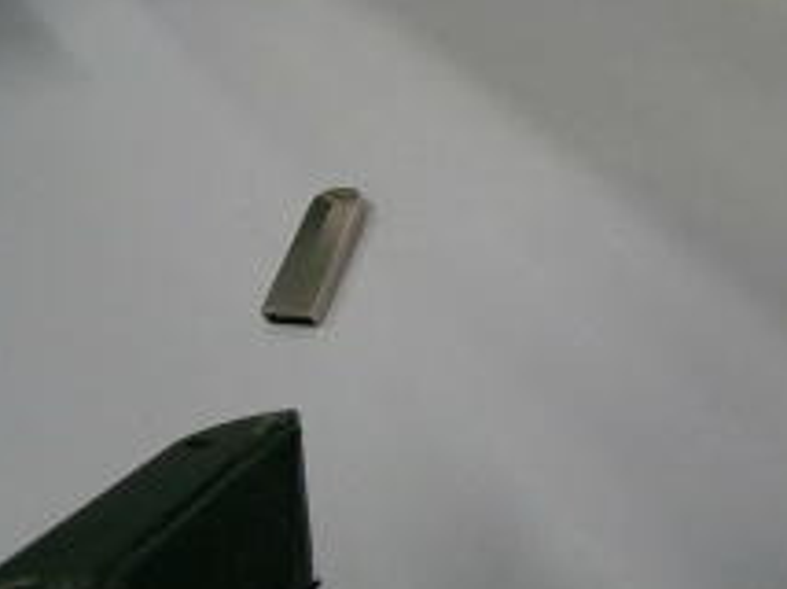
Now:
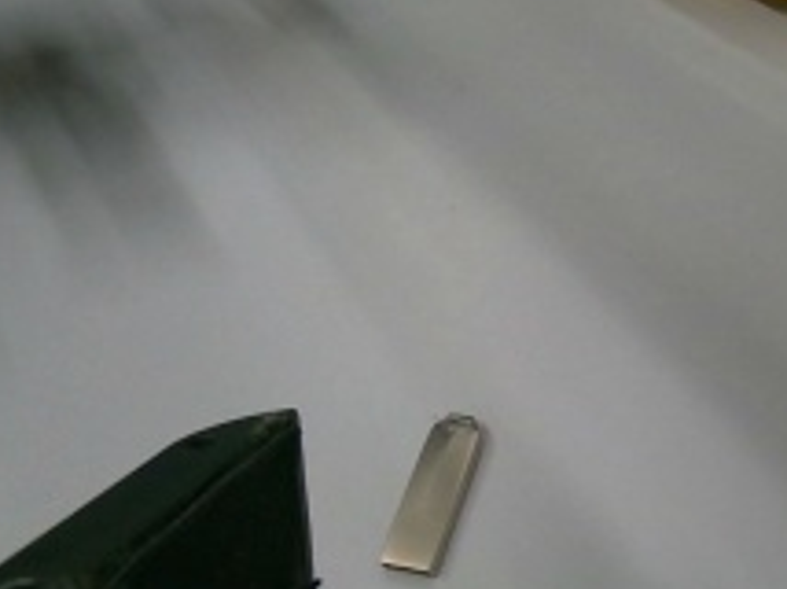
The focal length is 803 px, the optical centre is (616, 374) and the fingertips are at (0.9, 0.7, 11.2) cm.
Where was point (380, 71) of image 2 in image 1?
out of view
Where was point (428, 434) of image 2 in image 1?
[309, 205]
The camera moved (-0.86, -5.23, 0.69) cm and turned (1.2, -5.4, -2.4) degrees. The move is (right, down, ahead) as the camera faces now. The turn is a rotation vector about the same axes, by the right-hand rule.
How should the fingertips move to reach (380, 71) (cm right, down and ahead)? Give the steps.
Same point in image 1: out of view, so can't triangulate
Depth ≈ 28.9 cm
Right of the camera = (x - centre x) * depth / focal length = (380 - 616) * 28.9 / 803 = -8.5 cm
Down from the camera = (y - centre y) * depth / focal length = (71 - 374) * 28.9 / 803 = -10.9 cm
From the fingertips = (right, down, depth) - fingertips = (-8.5, -10.9, 28.9) - (0.9, 0.7, 11.2) = (-9.4, -11.6, 17.7) cm
Is that point where the fingertips would close? no
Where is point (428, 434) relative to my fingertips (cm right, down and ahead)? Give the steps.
Same point in image 1: (309, 205)
Lens distortion: small
Corrected for the turn = (309, 205) rotated by (-1.2, 5.4, 2.4) degrees = (401, 217)
Shift in y = 217 - 434 = -217 px
Pixels from centre = 217 - 374 = -157 px
Depth = (focal length * move down - pixels from centre * move ahead) / shift = (803 * (-5.23) - (-157) * 0.69) / (-217) = (-4199.69 - (-108.33)) / (-217) = -4091.36 / (-217) = 18.9 cm
Right of the camera = (x - centre x) * depth / focal length = (428 - 616) * 18.9 / 803 = -4.4 cm
Down from the camera = (y - centre y) * depth / focal length = (434 - 374) * 18.9 / 803 = 1.4 cm
From the fingertips = (right, down, depth) - fingertips = (-4.4, 1.4, 18.9) - (0.9, 0.7, 11.2) = (-5.3, 0.7, 7.7) cm
Is that point where the fingertips would close? no
